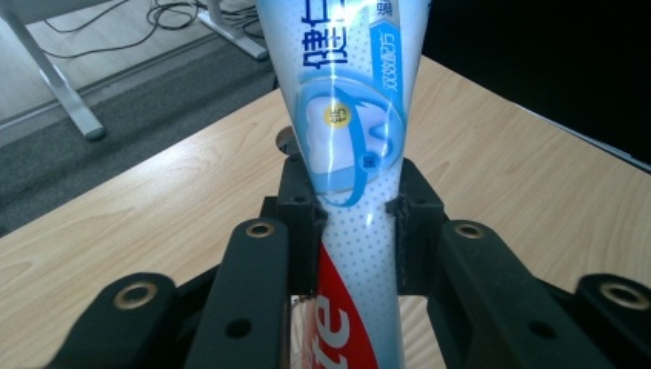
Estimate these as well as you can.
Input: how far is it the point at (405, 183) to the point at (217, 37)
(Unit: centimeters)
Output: 170.4 cm
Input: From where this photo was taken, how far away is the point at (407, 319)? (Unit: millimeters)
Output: 260 mm
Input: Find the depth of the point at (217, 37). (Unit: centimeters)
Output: 155.7 cm
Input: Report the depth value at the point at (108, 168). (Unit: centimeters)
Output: 108.6 cm
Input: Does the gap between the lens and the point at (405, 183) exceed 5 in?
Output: no
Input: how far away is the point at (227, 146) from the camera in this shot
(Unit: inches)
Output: 14.1 in
